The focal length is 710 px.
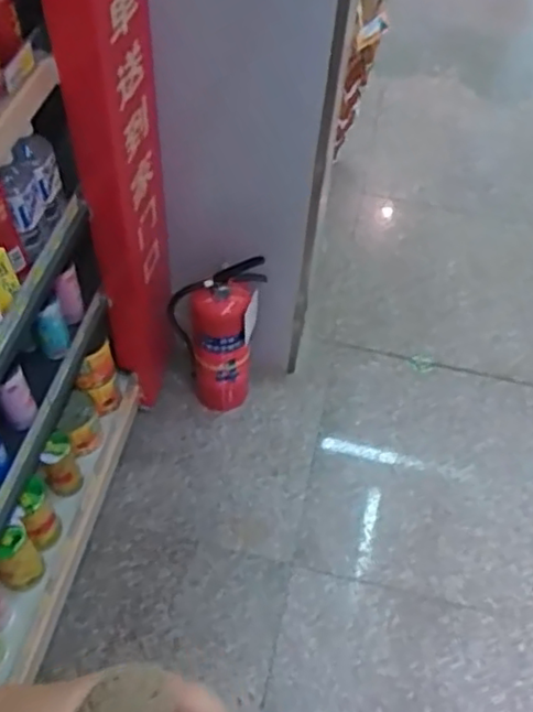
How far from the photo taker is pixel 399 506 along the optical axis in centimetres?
164.5

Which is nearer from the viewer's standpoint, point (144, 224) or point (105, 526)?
point (144, 224)

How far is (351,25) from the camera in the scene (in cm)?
146.7

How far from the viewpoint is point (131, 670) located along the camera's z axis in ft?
0.901

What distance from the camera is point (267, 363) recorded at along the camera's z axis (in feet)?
5.947

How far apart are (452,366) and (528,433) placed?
261 millimetres

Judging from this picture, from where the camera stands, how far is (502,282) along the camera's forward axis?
2089 millimetres

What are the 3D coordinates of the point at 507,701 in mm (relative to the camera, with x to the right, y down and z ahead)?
(479, 685, 1436)

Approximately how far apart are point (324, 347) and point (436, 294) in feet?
1.319

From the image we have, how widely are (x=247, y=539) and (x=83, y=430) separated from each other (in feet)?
1.423

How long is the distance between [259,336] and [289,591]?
1.918ft

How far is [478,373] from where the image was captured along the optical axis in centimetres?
189.4

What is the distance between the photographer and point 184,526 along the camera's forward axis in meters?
1.618

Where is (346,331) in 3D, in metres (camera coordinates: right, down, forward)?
(0.220, -0.070, 1.942)

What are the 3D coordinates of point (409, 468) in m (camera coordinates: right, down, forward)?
(0.341, 0.268, 1.703)

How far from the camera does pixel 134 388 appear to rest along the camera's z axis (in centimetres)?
166.2

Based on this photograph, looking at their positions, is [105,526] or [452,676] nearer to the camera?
[452,676]

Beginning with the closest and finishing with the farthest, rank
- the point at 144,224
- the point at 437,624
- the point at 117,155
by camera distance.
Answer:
1. the point at 117,155
2. the point at 144,224
3. the point at 437,624

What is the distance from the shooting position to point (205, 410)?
5.838 feet

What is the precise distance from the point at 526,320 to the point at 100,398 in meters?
1.211

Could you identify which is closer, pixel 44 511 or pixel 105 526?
pixel 44 511

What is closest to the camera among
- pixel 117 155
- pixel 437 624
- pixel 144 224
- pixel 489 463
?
pixel 117 155

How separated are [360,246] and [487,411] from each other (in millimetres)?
634
